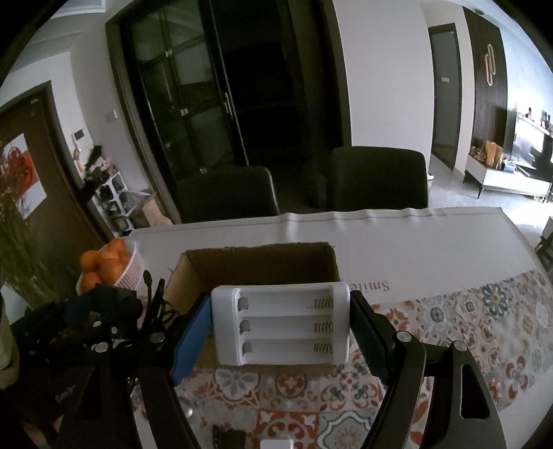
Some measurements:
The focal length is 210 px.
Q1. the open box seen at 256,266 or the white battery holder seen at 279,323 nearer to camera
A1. The white battery holder is the nearer one.

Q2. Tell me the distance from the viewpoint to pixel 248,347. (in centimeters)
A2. Close to 10.6 cm.

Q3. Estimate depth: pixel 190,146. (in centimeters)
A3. It's roughly 141.5 cm from the lens.

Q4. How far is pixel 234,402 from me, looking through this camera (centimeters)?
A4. 25.9 cm from the camera.

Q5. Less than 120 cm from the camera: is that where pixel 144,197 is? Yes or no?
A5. No

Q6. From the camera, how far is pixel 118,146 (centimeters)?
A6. Approximately 127.6 cm.

